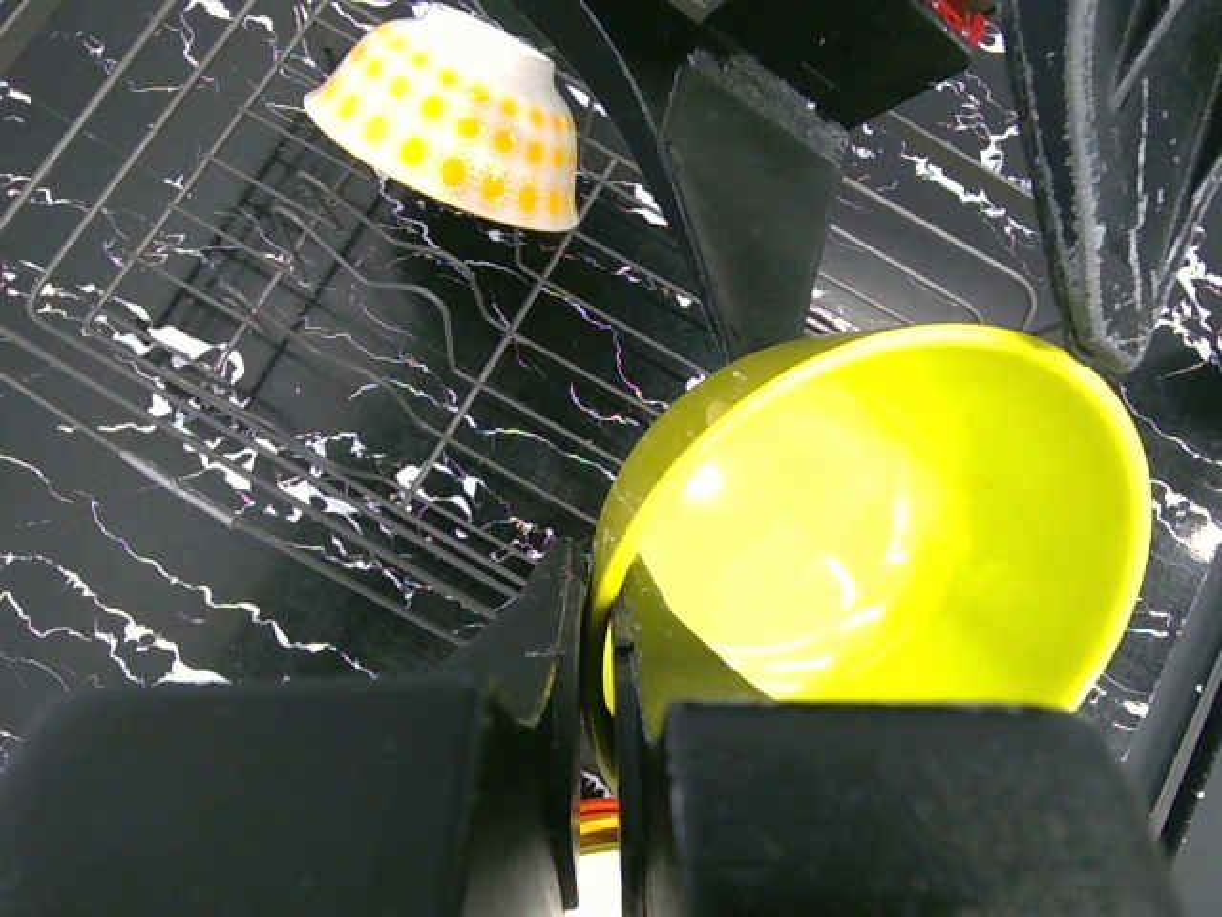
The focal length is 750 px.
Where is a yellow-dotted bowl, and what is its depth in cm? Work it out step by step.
Location: (440, 100)
Opposite edges: (346, 57), (575, 163)
Size in the image = sqrt((575 - 346)**2 + (163 - 57)**2) = 252 px
Physical size ~ 9.6 cm
Distance from the camera = focal length * physical size / size in the image = 750 * 9.6 / 252 = 28.6 cm
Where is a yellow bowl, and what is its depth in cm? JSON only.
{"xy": [902, 514], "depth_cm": 17.7}
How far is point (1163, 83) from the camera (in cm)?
10.1
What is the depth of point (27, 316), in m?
0.363
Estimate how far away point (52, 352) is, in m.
0.362
